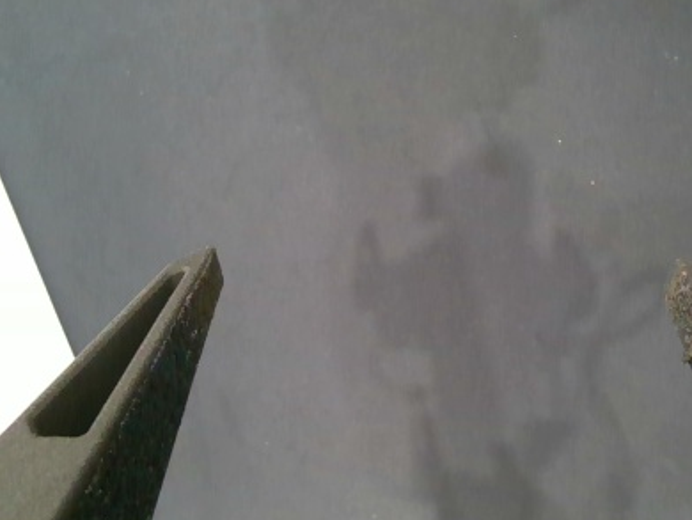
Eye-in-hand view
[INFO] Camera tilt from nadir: 16 deg
